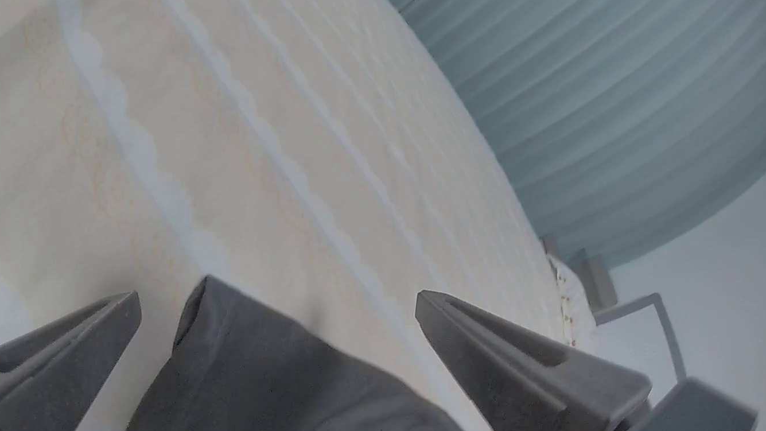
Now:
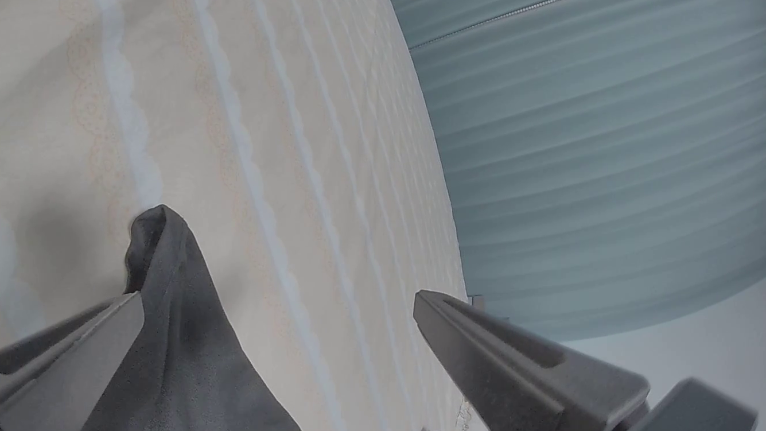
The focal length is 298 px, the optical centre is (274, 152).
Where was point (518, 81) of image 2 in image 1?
[514, 5]
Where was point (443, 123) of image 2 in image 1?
[456, 72]
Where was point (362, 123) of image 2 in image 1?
[372, 74]
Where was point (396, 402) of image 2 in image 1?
hidden
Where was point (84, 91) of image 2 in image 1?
[47, 66]
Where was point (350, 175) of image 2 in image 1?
[377, 124]
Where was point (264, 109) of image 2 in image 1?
[257, 65]
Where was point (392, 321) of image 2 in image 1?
[474, 272]
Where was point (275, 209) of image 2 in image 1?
[300, 162]
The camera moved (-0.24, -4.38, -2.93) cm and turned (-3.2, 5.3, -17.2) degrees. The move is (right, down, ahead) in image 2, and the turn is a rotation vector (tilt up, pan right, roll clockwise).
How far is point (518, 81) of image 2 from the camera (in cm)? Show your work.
Same point in image 1: (514, 5)
Lens distortion: too large to triangulate
Depth ≈ 100.8 cm
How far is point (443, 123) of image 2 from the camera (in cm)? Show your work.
Same point in image 1: (456, 72)
Lens distortion: too large to triangulate
Depth ≈ 122.4 cm
